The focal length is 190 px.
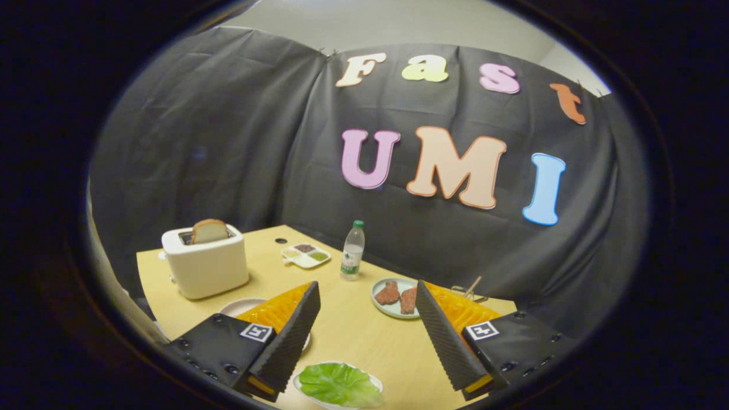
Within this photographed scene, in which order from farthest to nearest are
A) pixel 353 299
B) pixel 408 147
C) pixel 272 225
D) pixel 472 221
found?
pixel 272 225, pixel 408 147, pixel 472 221, pixel 353 299

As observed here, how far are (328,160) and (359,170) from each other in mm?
198

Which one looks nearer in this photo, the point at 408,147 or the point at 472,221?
the point at 472,221

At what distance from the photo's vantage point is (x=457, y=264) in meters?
0.68

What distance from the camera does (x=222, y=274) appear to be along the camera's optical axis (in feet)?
1.16

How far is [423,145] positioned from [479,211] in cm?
37.0

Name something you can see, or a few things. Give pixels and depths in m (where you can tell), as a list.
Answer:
- toaster (206, 268)
- white dish (375, 380)
- small divided tray (306, 256): 0.698 m
- bottle (353, 250): 0.588 m
- bread slice (209, 231): 0.338 m
- plate (382, 308): 0.453 m

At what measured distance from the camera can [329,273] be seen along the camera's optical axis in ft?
2.08

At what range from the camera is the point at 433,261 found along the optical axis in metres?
0.73

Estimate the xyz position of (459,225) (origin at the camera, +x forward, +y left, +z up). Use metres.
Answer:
(0.673, -0.366, -0.088)

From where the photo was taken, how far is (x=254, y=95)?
76.0 cm

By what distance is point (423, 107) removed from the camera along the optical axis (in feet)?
2.29

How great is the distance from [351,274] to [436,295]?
0.53 metres

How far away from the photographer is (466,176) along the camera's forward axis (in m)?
0.65

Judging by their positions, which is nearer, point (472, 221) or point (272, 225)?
point (472, 221)

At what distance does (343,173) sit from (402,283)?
0.61 metres

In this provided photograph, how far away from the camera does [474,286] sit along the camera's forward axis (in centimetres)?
45.2

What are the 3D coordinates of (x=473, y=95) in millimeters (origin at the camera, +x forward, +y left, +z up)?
(586, -454, 544)
